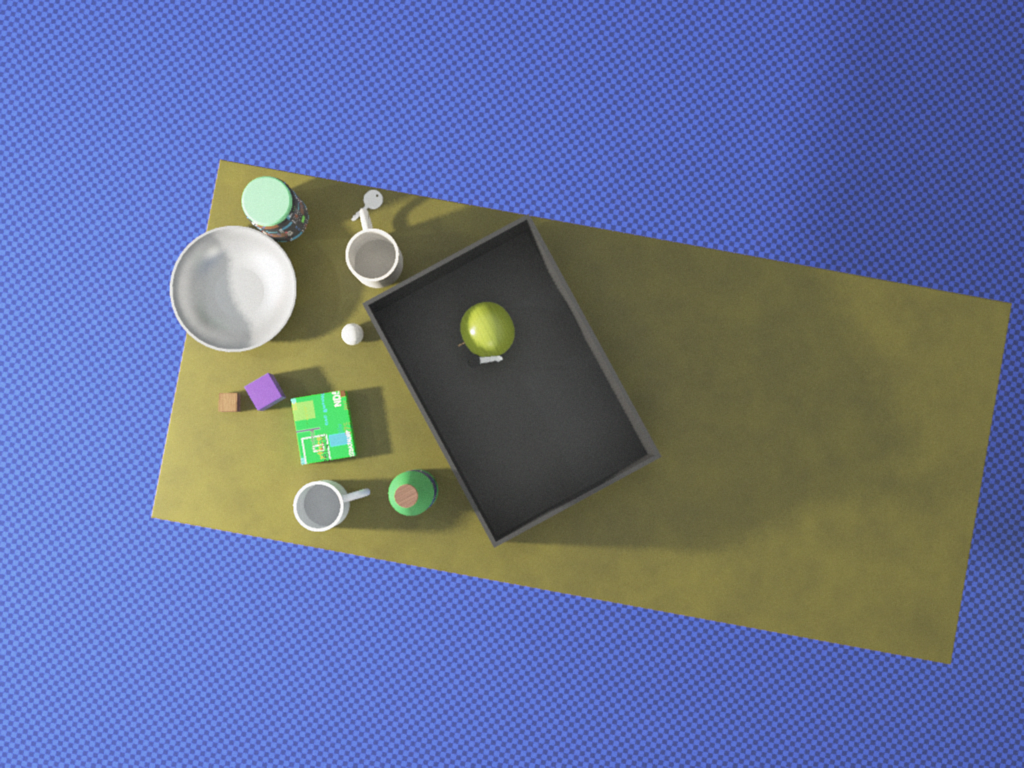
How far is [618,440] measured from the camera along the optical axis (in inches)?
81.47

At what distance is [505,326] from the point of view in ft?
6.58

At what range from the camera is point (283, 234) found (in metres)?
2.01

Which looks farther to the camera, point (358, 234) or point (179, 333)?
point (179, 333)

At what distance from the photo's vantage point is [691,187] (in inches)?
113.78

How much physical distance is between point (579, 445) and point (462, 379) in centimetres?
19.5

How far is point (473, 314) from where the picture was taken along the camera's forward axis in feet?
6.59

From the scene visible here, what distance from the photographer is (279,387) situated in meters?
2.07

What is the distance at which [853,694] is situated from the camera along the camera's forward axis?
2850mm

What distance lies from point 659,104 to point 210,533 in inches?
49.26

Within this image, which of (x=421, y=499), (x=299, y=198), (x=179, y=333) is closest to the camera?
(x=421, y=499)

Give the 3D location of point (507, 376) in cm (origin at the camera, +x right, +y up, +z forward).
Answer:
(-0.7, 1.1, 207.3)

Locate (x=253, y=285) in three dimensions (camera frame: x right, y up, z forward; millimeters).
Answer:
(-376, 143, 2077)

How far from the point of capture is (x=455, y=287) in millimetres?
2078

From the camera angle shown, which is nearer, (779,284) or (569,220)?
(779,284)

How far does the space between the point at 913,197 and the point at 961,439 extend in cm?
95.0

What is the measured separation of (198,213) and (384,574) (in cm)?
81.9
